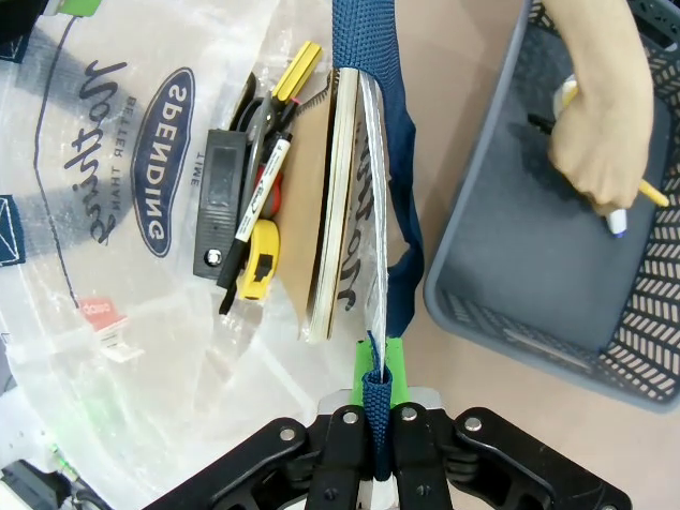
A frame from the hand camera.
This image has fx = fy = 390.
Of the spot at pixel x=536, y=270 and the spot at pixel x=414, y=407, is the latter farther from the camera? No
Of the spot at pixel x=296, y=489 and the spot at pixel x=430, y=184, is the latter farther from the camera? Yes
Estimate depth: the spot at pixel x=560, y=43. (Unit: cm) 30.7
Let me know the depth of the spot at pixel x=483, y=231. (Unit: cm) 32.7
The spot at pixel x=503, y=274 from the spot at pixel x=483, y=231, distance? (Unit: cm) 4.3
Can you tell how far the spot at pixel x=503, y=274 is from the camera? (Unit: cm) 32.7
